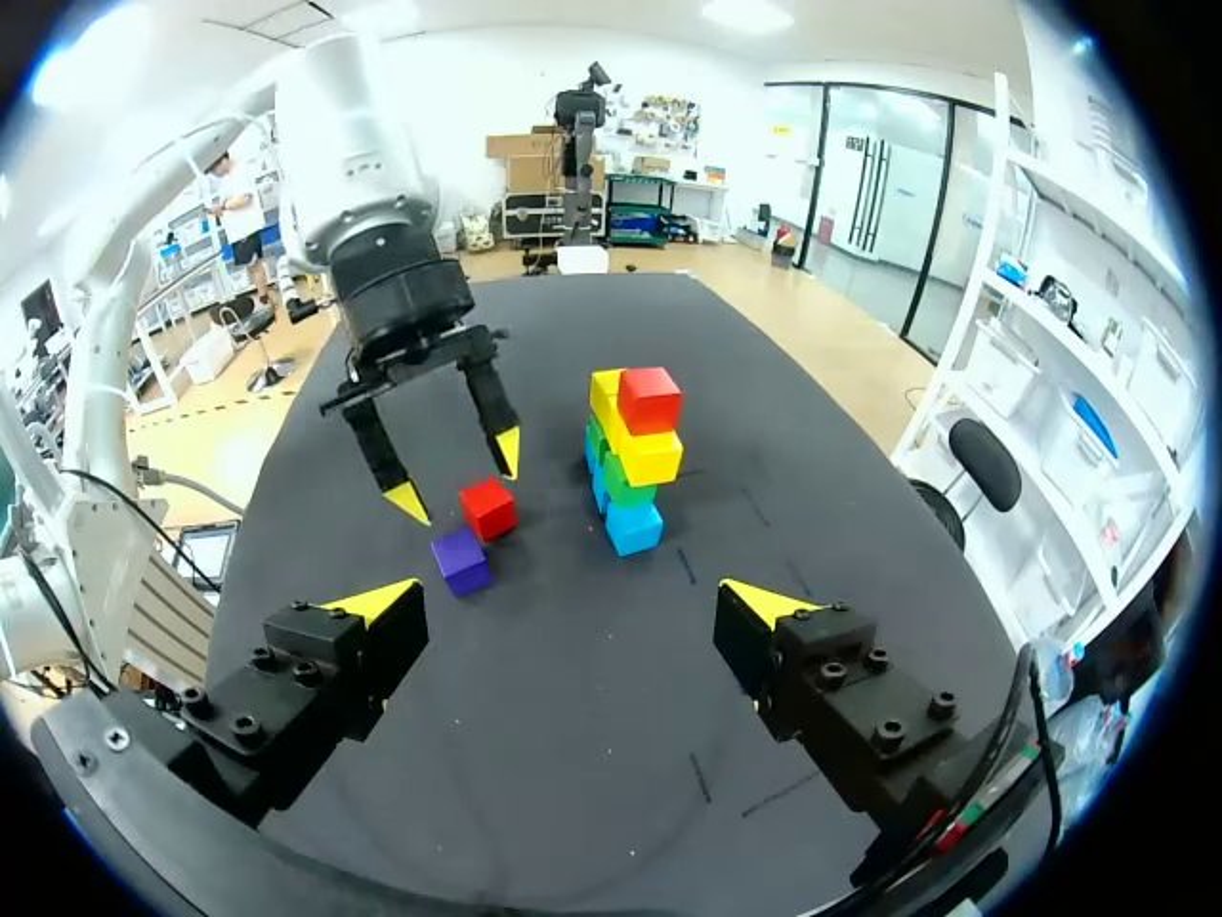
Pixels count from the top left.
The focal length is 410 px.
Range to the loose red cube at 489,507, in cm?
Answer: 27.3
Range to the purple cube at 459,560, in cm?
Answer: 24.0
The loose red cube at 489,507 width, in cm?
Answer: 3.7
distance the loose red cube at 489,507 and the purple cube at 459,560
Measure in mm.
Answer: 47
